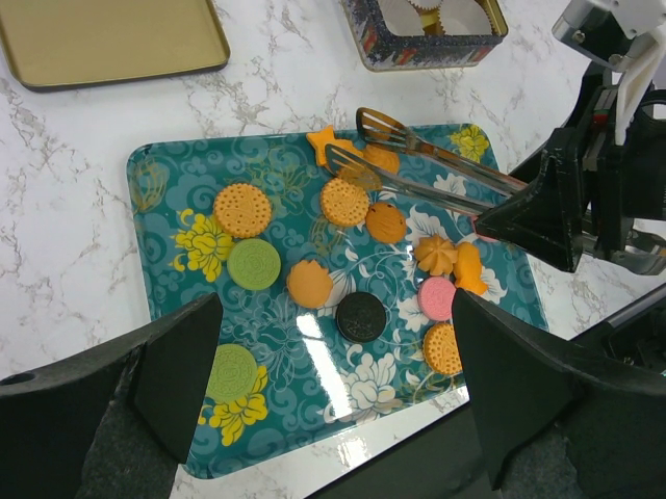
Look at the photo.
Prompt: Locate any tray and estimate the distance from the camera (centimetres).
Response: (177, 177), 34.4 cm

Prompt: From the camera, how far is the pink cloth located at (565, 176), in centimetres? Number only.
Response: Not in view

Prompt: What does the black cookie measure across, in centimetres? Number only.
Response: 4.7

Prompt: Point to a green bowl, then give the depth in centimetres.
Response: Not found

